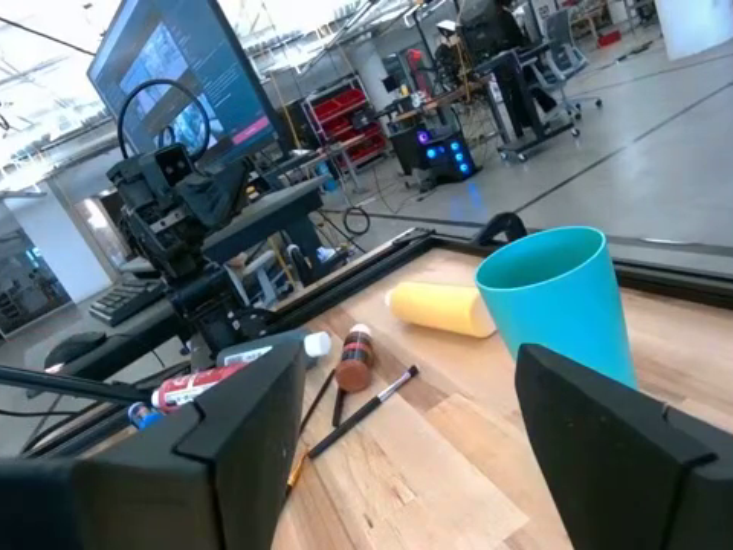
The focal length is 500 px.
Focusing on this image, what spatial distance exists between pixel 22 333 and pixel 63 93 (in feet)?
7.845

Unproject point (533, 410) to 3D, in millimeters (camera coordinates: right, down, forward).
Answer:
(33, 27, 97)

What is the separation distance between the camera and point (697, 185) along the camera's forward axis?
263.9 centimetres

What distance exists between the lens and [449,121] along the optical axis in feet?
16.778

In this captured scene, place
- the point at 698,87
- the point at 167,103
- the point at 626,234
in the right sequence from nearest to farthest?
the point at 167,103 → the point at 626,234 → the point at 698,87

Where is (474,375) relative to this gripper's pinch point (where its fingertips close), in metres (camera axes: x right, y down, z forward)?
(0.086, 0.071, 0.335)

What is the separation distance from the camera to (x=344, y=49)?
17.185 feet

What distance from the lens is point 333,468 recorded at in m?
0.411

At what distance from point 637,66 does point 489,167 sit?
2257 mm

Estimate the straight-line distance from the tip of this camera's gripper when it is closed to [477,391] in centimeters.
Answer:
33.3

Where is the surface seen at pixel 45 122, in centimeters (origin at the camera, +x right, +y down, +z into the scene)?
(-314.3, -148.6, 480.7)

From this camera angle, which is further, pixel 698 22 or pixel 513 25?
pixel 698 22

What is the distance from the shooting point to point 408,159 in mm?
5316

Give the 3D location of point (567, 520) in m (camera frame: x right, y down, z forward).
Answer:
(0.035, 0.043, 0.085)

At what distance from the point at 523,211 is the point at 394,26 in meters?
3.013

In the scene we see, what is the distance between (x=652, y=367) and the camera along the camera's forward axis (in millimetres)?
356

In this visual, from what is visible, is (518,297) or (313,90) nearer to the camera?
(518,297)

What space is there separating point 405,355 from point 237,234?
675mm

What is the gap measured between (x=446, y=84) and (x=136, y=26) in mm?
4400

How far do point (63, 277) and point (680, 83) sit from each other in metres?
6.305

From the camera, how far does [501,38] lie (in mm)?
4529

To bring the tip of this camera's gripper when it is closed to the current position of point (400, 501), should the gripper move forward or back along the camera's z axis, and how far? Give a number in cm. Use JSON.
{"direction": "forward", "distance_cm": 23.5}

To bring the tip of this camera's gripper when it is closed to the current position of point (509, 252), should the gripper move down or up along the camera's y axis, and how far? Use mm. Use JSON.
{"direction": "up", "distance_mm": 34}

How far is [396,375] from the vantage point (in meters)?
0.503

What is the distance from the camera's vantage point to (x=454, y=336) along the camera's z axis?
52.3 cm

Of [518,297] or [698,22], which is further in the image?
[698,22]

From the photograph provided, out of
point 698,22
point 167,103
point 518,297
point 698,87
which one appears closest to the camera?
point 518,297
